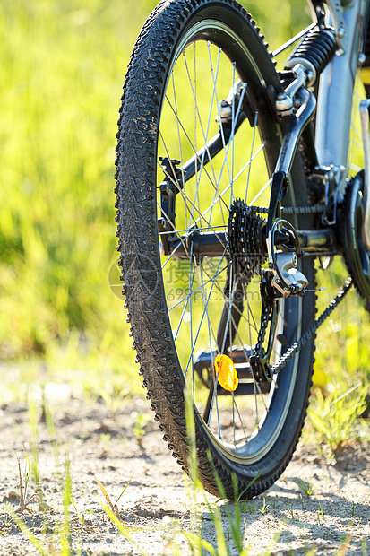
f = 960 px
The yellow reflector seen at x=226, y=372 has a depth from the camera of 1.35 metres.
